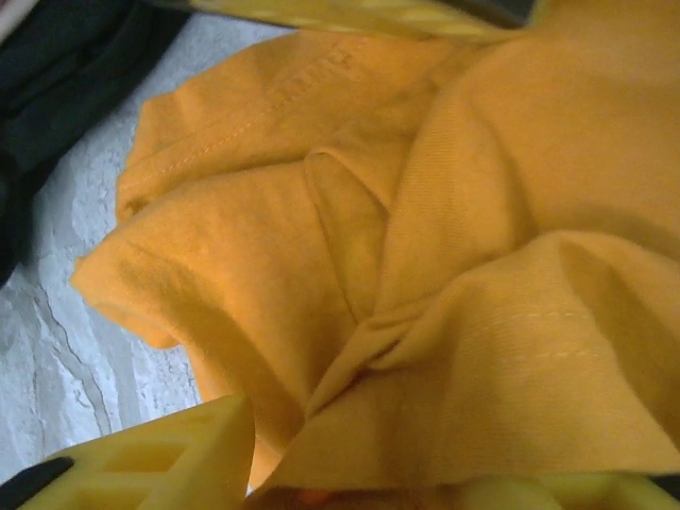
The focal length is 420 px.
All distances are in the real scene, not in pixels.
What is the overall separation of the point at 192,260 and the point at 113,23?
91 mm

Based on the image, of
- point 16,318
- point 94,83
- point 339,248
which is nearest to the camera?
point 339,248

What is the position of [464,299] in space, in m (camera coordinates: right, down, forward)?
(0.024, 0.008, 0.080)

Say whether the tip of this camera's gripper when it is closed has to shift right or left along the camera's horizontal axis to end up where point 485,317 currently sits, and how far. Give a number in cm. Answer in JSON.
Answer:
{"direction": "right", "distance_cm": 2.5}

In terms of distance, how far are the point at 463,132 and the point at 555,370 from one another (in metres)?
0.052

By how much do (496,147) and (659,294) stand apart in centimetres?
4.2

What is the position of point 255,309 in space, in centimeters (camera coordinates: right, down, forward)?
(-2.2, 1.4, 10.4)

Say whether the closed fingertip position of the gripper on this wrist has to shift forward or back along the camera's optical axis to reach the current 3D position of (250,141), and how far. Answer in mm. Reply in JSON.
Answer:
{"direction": "forward", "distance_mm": 27}

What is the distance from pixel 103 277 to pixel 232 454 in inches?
2.34

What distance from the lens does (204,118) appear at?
4.85 inches

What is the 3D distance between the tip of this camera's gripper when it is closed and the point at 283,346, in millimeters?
23

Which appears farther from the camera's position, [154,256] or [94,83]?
[94,83]

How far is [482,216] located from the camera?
0.087 metres

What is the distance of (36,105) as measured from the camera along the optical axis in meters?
0.148

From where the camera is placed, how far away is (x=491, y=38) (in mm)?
81

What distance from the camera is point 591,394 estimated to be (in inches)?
2.40

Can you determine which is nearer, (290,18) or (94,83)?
(290,18)

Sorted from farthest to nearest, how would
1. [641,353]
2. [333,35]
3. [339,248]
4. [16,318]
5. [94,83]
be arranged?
[16,318]
[94,83]
[333,35]
[339,248]
[641,353]

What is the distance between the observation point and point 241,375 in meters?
0.105

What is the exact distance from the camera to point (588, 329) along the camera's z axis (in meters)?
0.068

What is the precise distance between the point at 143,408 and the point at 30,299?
74mm

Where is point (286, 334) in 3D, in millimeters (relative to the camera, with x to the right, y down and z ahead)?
(-14, 20, 104)

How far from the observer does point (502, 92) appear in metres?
0.087

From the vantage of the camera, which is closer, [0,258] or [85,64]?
[85,64]

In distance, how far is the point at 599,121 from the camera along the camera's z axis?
3.40 inches

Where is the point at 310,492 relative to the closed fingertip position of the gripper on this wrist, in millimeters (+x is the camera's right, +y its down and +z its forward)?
(-7, 11, -12)

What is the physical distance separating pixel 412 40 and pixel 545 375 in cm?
8.9
